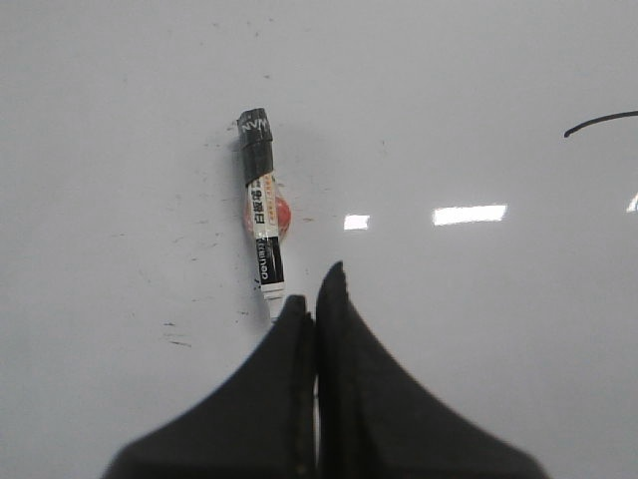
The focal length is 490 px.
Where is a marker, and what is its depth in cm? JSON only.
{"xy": [255, 137], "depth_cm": 30.4}
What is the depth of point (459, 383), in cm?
31.9
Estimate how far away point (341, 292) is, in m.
0.111
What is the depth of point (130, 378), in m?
0.319
